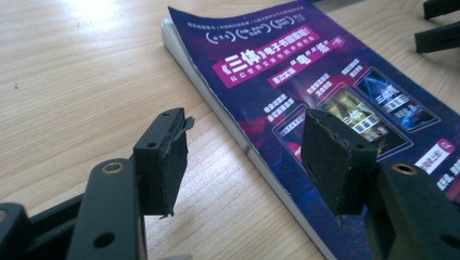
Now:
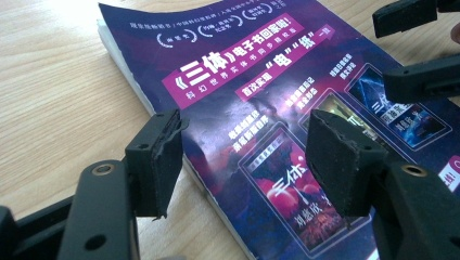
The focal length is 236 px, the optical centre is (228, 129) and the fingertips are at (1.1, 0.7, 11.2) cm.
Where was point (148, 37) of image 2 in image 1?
[199, 34]
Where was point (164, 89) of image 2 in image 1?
[214, 72]
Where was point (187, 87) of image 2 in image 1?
[230, 73]
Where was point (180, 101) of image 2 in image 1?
[226, 82]
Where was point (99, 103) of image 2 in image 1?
[158, 81]
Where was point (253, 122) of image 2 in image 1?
[282, 102]
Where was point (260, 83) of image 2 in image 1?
[286, 75]
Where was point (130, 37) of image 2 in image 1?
[188, 33]
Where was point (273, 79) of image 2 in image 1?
[297, 73]
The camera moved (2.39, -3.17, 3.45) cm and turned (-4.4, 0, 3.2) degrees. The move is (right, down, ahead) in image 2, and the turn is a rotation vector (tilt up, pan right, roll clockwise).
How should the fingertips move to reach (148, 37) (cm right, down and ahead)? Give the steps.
Match in image 1: (199, 34)
Lens distortion: small
Corrected for the turn = (199, 34) rotated by (4.4, 0, -3.2) degrees = (192, 14)
Parallax in x = 192 - 148 = 44 px
Pixels from centre = 192 - 228 = -36 px
Depth = (focal length × move right - pixels from centre × move ahead) / parallax = (236 × 2.39 - (-36) × 3.45) / 44 = (564.04 - (-124.2)) / 44 = 688.24 / 44 = 15.6 cm
Right of the camera ≈ -5.4 cm
Down from the camera ≈ -6.2 cm
Offset = (right, down, depth) - fingertips = (-5.4, -6.2, 15.6) - (1.1, 0.7, 11.2) = (-6.5, -6.9, 4.4) cm
Between the fingers? no
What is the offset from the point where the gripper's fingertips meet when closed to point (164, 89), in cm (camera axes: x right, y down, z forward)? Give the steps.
Match in image 1: (214, 72)
Lens distortion: small
Corrected for the turn = (214, 72) rotated by (4.4, 0, -3.2) degrees = (210, 53)
Parallax in x = 210 - 164 = 46 px
Pixels from centre = 210 - 228 = -18 px
Depth = (focal length × move right - pixels from centre × move ahead) / parallax = (236 × 2.39 - (-18) × 3.45) / 46 = (564.04 - (-62.1)) / 46 = 626.14 / 46 = 13.6 cm
Right of the camera = (x - centre x) × depth / focal length = (164 - 228) × 13.6 / 236 = -3.7 cm
Down from the camera = (y - centre y) × depth / focal length = (89 - 129) × 13.6 / 236 = -2.3 cm
Offset = (right, down, depth) - fingertips = (-3.7, -2.3, 13.6) - (1.1, 0.7, 11.2) = (-4.8, -3.0, 2.4) cm
Between the fingers? no
